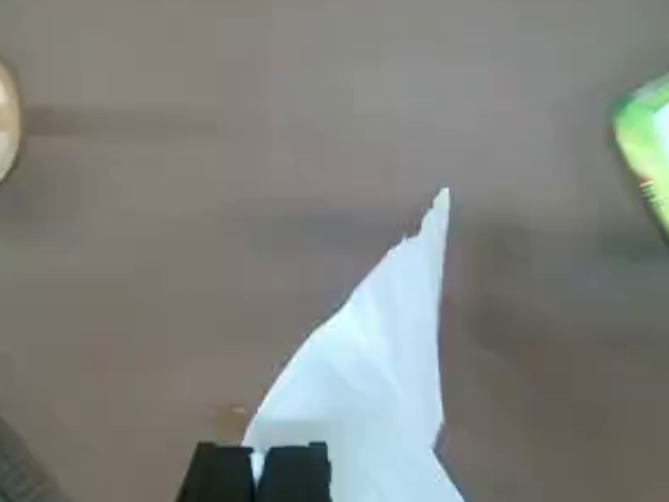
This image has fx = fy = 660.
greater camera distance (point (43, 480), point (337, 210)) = Point (43, 480)
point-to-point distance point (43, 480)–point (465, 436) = 41.7 centimeters
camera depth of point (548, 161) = 50.7 centimeters
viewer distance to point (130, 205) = 58.1 centimeters
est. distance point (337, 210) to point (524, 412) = 22.2 centimeters
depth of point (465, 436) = 54.7 centimeters
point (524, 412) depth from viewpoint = 53.4 centimeters
